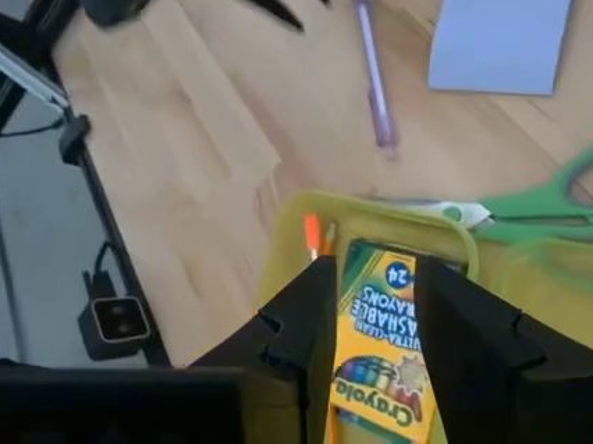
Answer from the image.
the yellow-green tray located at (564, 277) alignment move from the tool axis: right by 11 centimeters; down by 7 centimeters
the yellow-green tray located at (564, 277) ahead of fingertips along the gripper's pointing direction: 12 centimeters
